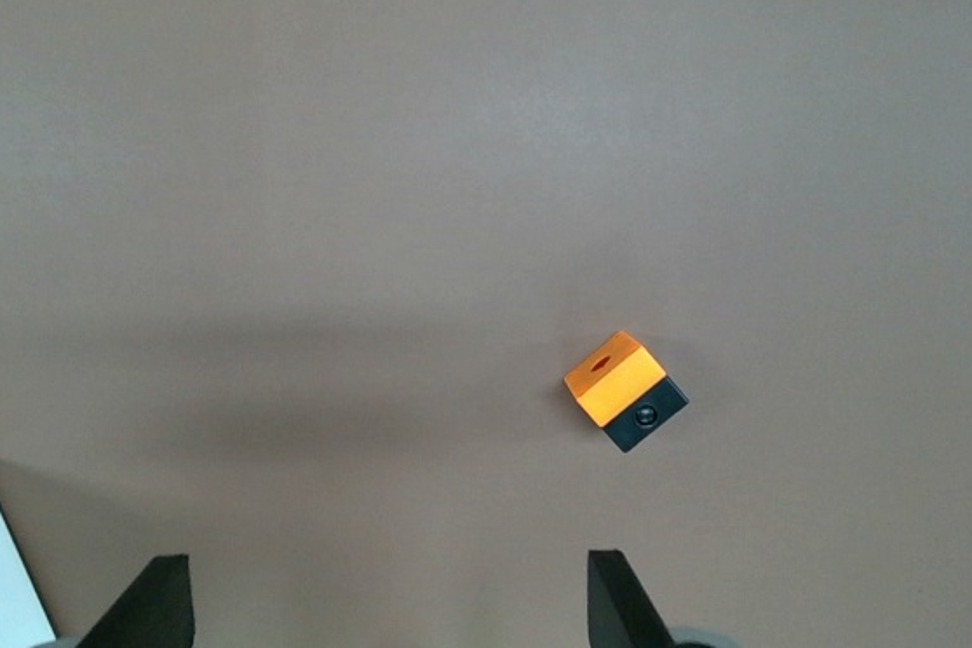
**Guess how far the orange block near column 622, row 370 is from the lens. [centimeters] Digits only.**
56

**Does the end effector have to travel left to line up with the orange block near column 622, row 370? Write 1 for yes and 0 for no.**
0

